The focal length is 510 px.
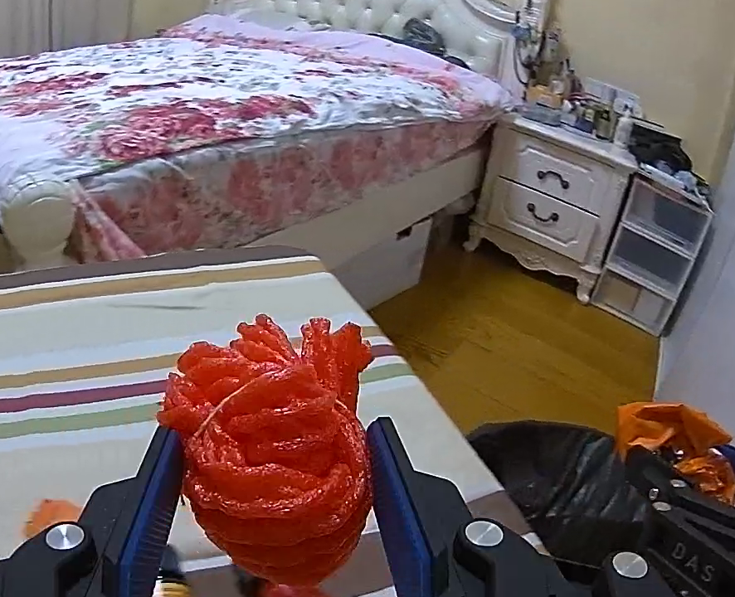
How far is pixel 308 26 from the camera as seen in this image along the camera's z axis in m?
2.130

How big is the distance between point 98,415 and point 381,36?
219.9cm

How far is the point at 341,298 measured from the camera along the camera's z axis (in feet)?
1.233

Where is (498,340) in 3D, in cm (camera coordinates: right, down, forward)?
(40.0, 12.3, 150.3)

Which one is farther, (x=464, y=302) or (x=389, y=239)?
(x=464, y=302)

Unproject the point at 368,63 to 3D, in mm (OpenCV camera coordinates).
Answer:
(30, -799, 1613)

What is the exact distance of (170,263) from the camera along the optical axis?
379 millimetres

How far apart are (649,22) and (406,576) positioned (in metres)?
2.247

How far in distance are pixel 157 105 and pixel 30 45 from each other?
7.487ft

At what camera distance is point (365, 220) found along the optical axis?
1227mm

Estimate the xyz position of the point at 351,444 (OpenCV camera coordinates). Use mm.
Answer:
(-3, 31, 107)

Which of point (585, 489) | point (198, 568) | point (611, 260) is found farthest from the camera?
point (611, 260)

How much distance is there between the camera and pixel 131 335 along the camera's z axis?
30.0cm

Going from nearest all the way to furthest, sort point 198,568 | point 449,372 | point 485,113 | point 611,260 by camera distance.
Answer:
point 198,568, point 449,372, point 485,113, point 611,260

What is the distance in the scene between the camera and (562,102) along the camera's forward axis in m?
1.803

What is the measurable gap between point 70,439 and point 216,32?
7.676ft

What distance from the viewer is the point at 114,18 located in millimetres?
2539

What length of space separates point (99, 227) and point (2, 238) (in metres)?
0.133

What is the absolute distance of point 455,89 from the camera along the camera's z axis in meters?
1.461

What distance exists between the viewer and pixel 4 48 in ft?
6.553

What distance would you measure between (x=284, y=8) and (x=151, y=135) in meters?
2.078

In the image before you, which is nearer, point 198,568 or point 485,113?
point 198,568
